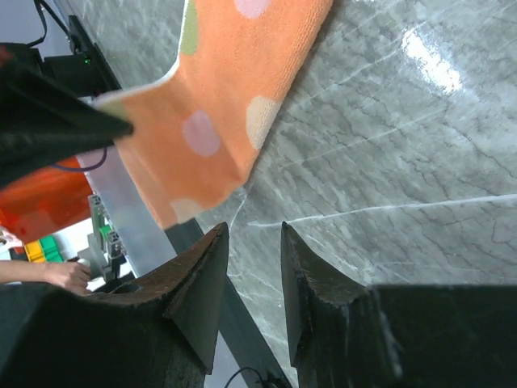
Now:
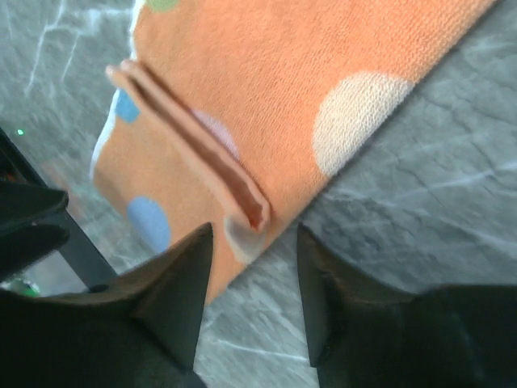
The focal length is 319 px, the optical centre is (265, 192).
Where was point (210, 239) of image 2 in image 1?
on the gripper
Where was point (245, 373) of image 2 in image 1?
[268, 257]
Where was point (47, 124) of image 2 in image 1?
[132, 27]
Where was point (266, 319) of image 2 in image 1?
[289, 177]
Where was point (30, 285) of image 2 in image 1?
[106, 221]
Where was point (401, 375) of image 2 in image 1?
on the gripper
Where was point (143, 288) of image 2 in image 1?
on the gripper
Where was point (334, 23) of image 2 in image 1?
out of view
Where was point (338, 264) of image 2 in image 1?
on the gripper
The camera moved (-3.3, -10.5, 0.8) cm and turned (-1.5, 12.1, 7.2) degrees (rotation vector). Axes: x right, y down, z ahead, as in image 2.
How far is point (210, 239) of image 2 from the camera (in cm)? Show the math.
In image 1: it moves with the camera, so can't triangulate
Depth by eye ≈ 14.2 cm
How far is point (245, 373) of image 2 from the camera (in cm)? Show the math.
In image 1: (268, 257)
Lens distortion: small
With the camera's turn undone = (268, 257) rotated by (1.5, -12.1, -7.2) degrees = (208, 253)
Shift in y = 253 - 373 = -120 px
Pixels from centre = 253 - 192 = 61 px
Depth = (focal length · move down - pixels from centre · move ahead) / shift = (319 · (-10.5) - 61 · 0.8) / (-120) = (-3349.5 - 48.8) / (-120) = -3398.3 / (-120) = 28.3 cm
